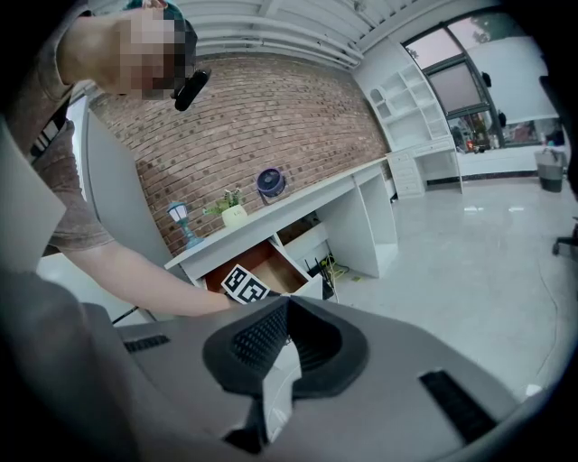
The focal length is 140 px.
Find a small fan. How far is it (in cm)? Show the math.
Location: (272, 183)
Edge pixels: (259, 193), (281, 173)
Size in pixels = sqrt((281 - 259)^2 + (193 - 173)^2) = 30 px
Actual size ≈ 15.3 cm
Depth = focal length * actual size / size in pixels = 140 * 15.3 / 30 = 71.4 cm
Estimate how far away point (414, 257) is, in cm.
79.1
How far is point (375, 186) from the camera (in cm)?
85.5
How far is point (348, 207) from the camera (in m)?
0.784
